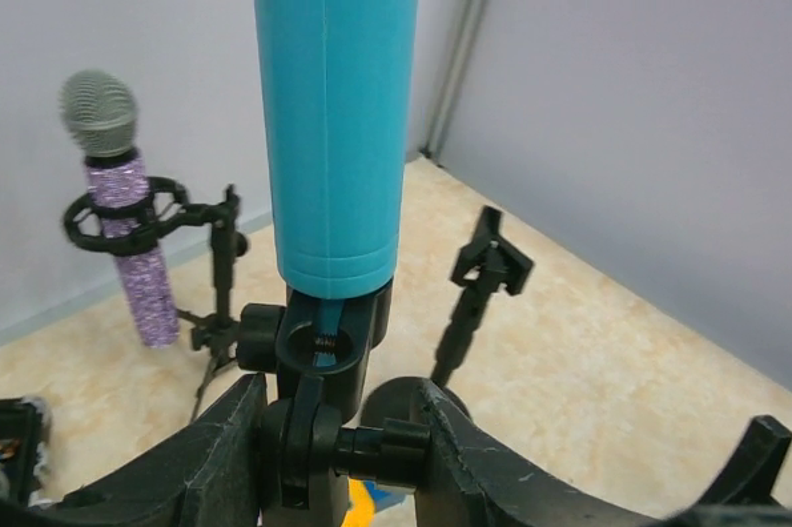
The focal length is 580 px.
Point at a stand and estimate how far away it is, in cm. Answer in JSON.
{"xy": [493, 265], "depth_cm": 38.4}
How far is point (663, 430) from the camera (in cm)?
59.6
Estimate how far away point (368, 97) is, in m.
0.114
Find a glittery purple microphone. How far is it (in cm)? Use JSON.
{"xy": [96, 99], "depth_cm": 37.6}
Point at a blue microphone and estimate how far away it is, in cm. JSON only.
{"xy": [336, 43], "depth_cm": 10.5}
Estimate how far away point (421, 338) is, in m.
0.637
